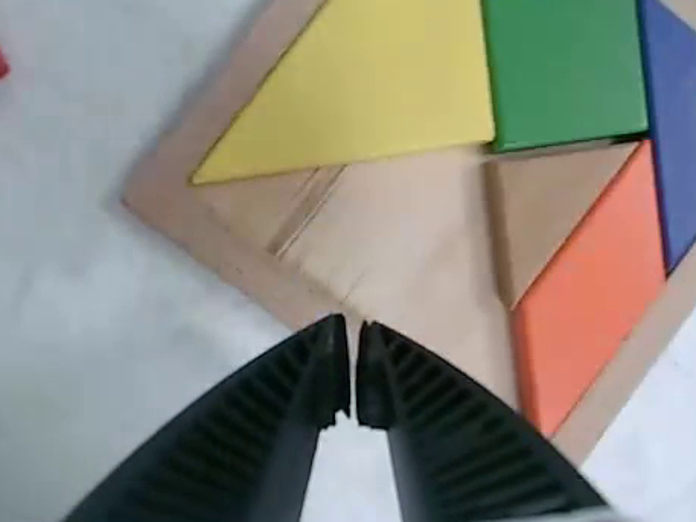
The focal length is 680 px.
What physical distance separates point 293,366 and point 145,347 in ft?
0.211

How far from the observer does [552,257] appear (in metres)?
0.157

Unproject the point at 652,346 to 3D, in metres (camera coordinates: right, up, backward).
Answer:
(0.072, -0.020, -0.159)

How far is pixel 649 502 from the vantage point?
17.1cm

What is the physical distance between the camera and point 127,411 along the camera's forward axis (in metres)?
0.167

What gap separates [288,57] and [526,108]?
55 mm

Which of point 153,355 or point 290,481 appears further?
point 153,355

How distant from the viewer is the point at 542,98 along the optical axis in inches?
6.03

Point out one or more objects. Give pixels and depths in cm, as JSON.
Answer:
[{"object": "tray", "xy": [392, 245], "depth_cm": 16.3}, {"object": "green square", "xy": [562, 61], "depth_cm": 15.3}, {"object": "yellow triangle", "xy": [376, 72], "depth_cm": 15.3}, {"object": "small wood-coloured triangle", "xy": [544, 215], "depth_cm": 15.5}]

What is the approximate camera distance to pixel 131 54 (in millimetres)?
162

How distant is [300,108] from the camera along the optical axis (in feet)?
0.504

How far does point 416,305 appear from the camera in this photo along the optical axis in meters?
0.165

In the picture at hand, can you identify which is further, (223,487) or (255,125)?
(255,125)

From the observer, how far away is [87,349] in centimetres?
16.6

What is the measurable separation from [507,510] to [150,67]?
128mm

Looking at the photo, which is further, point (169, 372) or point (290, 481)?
point (169, 372)

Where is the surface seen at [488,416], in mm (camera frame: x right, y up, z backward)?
(21, -23, -100)

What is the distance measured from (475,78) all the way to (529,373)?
0.228 feet
